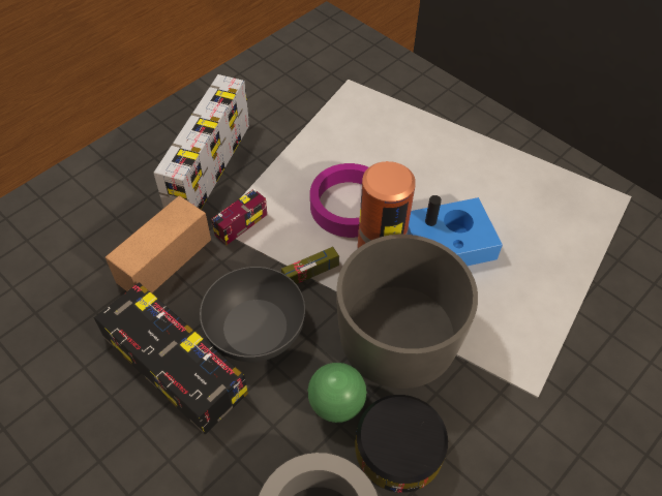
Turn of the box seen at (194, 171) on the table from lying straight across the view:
72 degrees
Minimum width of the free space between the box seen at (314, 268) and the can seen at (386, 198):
2.3 cm
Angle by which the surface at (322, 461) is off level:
0 degrees
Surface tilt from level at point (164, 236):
0 degrees
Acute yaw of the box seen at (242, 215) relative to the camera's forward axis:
43 degrees
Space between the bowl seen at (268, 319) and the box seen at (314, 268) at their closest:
0.7 cm
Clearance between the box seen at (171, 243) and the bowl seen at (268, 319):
6.4 cm
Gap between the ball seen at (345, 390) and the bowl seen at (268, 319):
4.0 cm
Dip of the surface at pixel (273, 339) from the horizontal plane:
1 degree
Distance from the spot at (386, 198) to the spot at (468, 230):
17.8 cm
